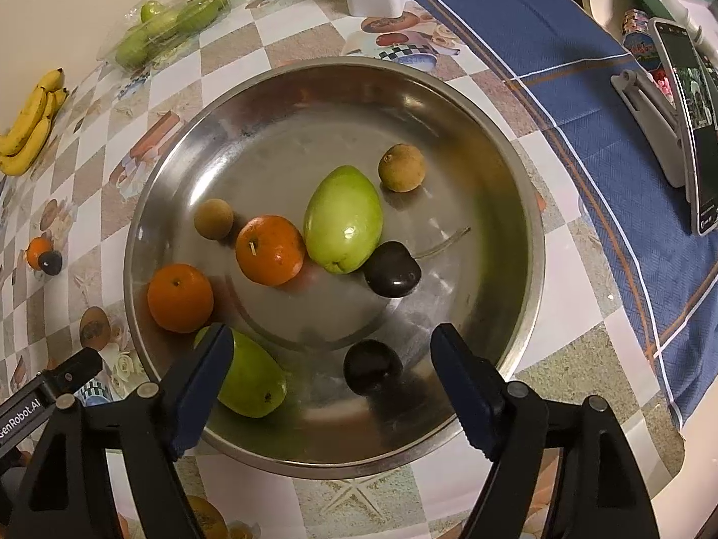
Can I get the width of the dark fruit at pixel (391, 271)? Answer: Roughly 2.4 centimeters.
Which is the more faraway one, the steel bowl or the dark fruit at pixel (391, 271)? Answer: The steel bowl.
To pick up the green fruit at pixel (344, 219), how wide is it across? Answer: Roughly 3.7 centimeters.
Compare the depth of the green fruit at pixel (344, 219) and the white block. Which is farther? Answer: The white block.
